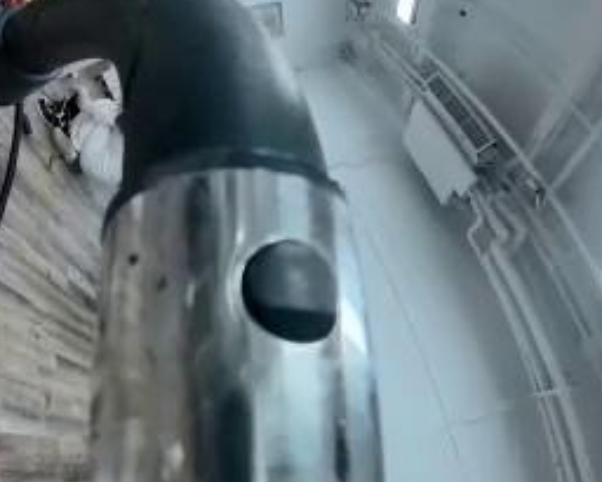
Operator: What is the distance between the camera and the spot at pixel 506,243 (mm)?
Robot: 2687 mm
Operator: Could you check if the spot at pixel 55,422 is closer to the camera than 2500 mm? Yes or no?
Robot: yes
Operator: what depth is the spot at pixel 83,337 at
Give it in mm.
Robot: 1587 mm
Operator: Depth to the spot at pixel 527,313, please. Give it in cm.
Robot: 233.8 cm
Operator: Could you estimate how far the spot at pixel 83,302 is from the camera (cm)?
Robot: 173.6 cm
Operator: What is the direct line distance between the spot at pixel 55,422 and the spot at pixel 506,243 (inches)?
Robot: 121.5 in
